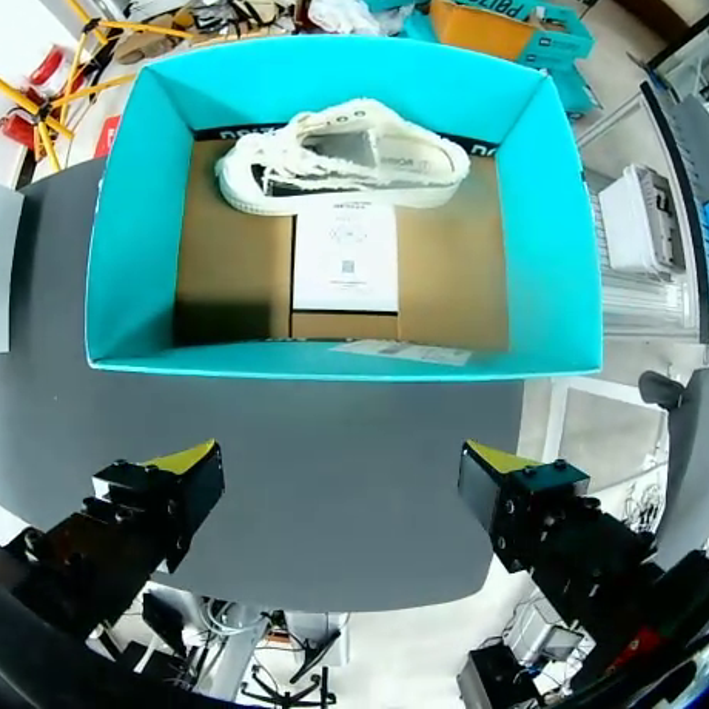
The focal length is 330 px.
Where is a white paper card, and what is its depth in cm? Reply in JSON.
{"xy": [346, 255], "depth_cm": 34.8}
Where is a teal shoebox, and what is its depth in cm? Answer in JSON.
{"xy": [125, 231], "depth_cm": 22.9}
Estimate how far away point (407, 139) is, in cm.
28.6
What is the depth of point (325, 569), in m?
0.355
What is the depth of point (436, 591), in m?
0.359
